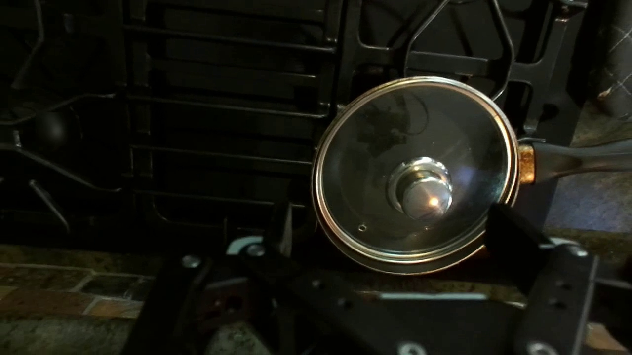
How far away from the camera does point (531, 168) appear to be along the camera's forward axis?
341mm

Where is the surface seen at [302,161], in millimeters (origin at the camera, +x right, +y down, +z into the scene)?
(-18, -20, 412)

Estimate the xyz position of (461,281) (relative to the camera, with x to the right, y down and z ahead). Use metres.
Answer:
(0.193, 0.138, 0.488)

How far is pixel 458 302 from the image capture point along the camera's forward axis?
94 millimetres

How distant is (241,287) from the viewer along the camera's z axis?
11.3 centimetres

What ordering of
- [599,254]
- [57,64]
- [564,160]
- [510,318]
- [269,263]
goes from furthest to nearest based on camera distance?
[599,254] > [57,64] > [564,160] > [269,263] > [510,318]

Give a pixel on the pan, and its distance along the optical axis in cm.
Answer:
(582,157), 32.9 cm

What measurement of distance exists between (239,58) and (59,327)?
306mm

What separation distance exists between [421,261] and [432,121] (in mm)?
147

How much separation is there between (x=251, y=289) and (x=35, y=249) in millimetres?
490

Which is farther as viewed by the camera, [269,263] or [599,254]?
[599,254]

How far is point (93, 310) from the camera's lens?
0.408m

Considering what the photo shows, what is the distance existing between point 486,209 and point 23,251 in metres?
0.558

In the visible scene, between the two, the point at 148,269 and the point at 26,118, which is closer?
the point at 26,118

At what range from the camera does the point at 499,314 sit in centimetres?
9.0

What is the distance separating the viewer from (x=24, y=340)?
0.327 meters

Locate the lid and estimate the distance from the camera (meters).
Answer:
(375,128), 0.341 meters

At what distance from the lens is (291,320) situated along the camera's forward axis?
96 mm

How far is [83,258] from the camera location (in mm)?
474
